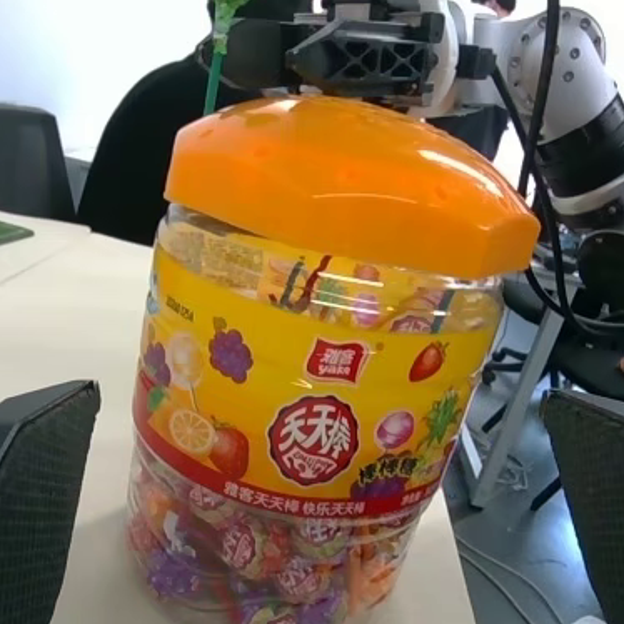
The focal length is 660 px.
Range to the domed orange lid?
=> 184 millimetres.
From the image, estimate how long the domed orange lid really is.
=> 113 millimetres.
